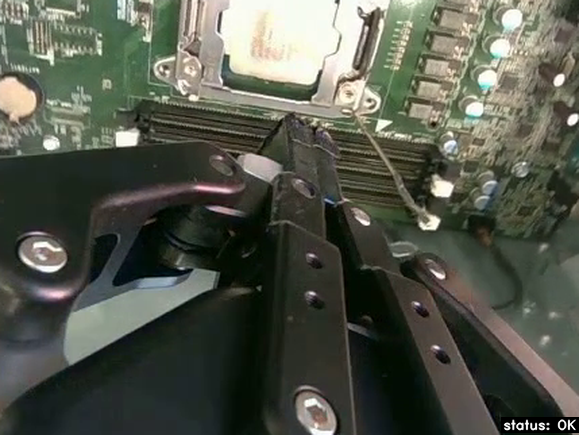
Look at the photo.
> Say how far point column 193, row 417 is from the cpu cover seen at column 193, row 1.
Approximately 184 mm.
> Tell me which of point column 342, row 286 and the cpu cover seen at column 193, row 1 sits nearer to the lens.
Point column 342, row 286.
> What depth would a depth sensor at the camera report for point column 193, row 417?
Approximately 64 mm.
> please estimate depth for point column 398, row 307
Approximately 93 mm.
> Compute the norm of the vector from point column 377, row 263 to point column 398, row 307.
Approximately 18 mm.
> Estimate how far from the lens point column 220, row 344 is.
Approximately 75 mm.
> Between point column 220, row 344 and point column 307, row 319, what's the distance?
Approximately 13 mm.
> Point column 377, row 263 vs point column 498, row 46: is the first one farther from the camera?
Nope.
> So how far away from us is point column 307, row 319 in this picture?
Approximately 78 mm.
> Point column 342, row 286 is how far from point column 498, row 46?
Approximately 173 mm.
